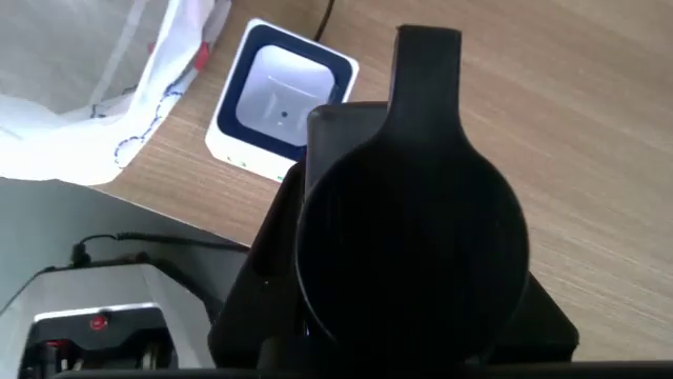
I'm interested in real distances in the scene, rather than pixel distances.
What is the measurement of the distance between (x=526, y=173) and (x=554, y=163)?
0.121 ft

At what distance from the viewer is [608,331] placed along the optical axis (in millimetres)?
376

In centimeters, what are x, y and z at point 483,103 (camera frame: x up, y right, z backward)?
(8.8, 15.7, -36.4)

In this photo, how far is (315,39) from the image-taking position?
1.110 ft

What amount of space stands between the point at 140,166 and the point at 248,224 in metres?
0.11

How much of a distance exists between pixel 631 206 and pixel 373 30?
35.3 centimetres

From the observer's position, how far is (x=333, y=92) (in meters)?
0.29

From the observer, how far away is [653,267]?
38.8 centimetres

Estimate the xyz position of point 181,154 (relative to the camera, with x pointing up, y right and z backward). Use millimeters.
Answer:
(30, -145, -322)

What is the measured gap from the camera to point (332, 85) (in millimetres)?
293

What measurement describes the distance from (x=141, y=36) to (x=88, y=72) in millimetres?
58

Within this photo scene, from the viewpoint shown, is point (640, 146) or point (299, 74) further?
point (640, 146)

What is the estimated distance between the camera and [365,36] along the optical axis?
1.135 feet

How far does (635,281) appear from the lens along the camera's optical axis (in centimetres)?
38.4

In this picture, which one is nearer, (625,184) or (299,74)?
(299,74)

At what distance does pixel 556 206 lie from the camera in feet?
1.22

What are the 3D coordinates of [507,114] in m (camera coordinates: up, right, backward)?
(0.078, 0.185, -0.368)

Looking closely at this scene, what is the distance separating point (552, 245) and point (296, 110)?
308 millimetres

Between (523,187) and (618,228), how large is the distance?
127 mm

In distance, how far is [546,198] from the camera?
14.61 inches
